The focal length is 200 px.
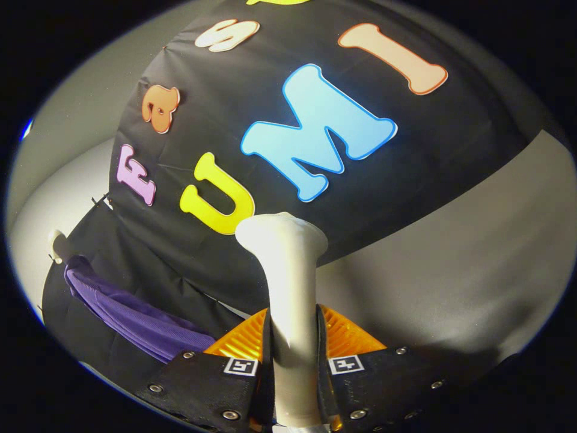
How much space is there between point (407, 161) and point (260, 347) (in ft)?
1.64

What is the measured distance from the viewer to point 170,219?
81.8 cm

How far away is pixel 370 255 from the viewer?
0.27 meters

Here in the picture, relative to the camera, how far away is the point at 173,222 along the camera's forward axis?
0.82 meters

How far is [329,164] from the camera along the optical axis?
1.575 feet

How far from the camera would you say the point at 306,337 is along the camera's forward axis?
0.10 metres

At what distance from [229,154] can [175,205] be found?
411mm

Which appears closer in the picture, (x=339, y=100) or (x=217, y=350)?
(x=217, y=350)

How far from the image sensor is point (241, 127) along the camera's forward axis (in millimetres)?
488

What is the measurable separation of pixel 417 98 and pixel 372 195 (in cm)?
32.2

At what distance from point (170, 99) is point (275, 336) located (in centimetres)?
78.2

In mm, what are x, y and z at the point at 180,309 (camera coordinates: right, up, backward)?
(-603, -580, -857)

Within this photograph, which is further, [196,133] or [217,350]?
[196,133]

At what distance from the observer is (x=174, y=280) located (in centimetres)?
92.6

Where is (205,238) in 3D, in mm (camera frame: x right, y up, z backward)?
(-365, -108, -811)

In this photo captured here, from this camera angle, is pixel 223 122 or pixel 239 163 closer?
pixel 223 122

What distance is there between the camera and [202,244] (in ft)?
2.74

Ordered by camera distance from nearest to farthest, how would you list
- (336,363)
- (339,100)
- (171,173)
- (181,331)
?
(336,363) < (181,331) < (339,100) < (171,173)

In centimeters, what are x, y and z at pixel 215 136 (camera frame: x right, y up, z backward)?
(-22.4, 28.3, -53.0)

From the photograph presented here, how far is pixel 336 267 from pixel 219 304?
94.5cm

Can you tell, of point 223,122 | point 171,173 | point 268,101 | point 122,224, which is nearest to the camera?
point 268,101

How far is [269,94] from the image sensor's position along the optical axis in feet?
1.32

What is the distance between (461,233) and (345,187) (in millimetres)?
367
